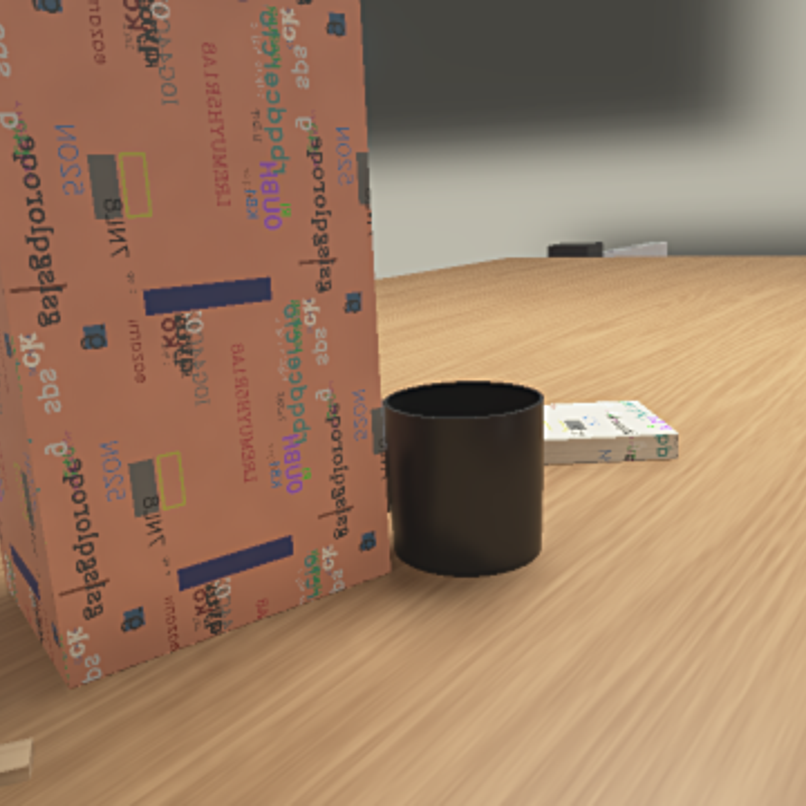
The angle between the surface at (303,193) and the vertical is 0°.
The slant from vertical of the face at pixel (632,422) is 90°.
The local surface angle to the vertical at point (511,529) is 2°.
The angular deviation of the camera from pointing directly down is 76°.
